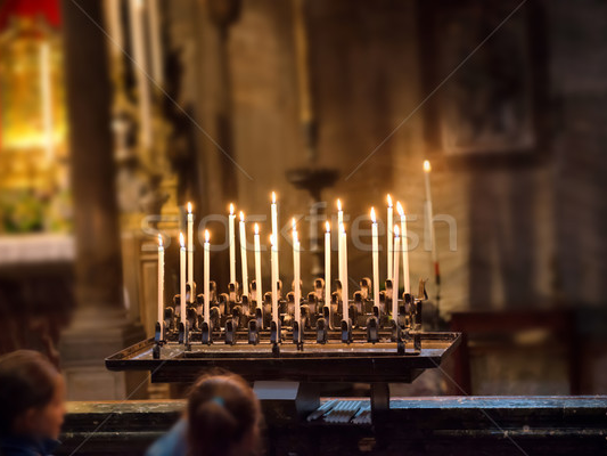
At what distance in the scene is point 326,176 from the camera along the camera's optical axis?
4556mm

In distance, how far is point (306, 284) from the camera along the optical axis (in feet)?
14.7

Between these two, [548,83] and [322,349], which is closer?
[322,349]

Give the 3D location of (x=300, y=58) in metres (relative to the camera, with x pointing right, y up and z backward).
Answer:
(-0.02, 1.01, -4.93)

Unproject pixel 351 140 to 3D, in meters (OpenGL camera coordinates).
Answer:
(0.28, 0.51, -4.85)

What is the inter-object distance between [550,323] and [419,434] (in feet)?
7.00

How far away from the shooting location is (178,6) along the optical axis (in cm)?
507

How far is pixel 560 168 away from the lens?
15.6 feet

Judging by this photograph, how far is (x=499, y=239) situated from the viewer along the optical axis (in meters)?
4.80

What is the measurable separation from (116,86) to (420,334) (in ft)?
9.94

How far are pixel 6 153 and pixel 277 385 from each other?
3996 millimetres

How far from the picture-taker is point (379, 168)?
466 centimetres

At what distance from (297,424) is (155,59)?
2.98 meters

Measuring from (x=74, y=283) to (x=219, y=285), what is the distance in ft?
6.46

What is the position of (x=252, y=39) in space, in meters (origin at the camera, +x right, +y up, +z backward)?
(-0.31, 1.15, -5.03)

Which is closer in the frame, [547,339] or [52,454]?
[52,454]

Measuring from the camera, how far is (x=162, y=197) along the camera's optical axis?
4.68m

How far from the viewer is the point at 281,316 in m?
3.06

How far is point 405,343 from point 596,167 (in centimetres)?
242

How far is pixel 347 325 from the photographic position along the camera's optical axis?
9.10 ft
